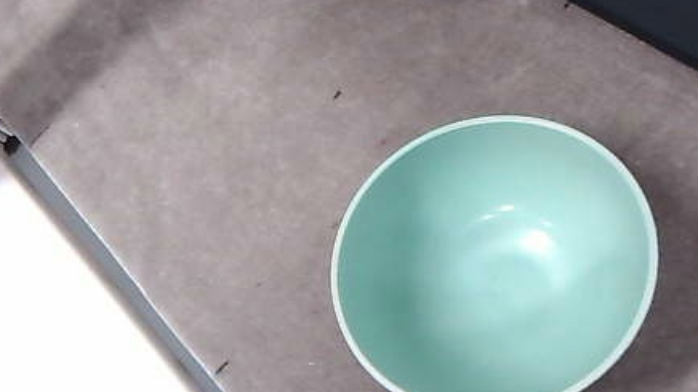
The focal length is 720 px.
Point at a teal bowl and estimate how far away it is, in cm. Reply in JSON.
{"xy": [497, 264], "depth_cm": 31.9}
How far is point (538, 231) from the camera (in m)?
0.312
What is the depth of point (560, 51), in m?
0.347
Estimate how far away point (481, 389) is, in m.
0.280
